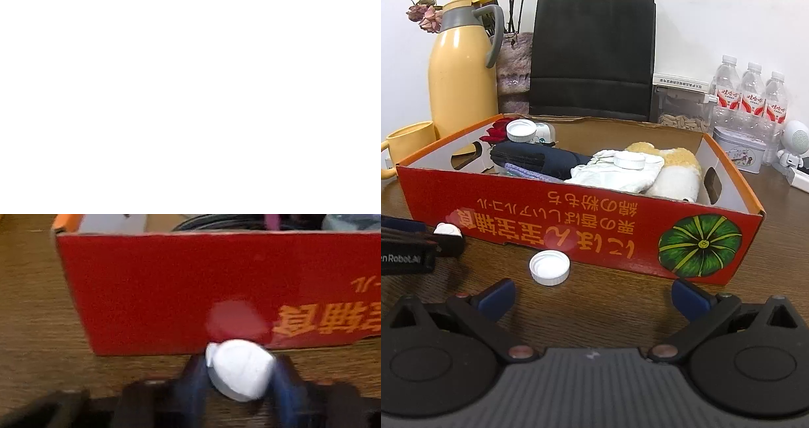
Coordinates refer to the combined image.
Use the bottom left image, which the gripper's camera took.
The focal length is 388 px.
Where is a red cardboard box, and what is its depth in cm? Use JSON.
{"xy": [146, 293], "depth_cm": 15.0}
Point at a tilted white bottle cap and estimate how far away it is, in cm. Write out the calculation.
Position in the image: (242, 369)
Edges: (228, 397), (246, 341)
Size in the image = sqrt((246 - 228)**2 + (397 - 341)**2) = 59 px
Real size ~ 2.6 cm
Distance from the camera = focal length * real size / size in the image = 388 * 2.6 / 59 = 17.1 cm
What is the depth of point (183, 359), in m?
0.179
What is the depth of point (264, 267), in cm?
14.7
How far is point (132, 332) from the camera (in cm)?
16.6
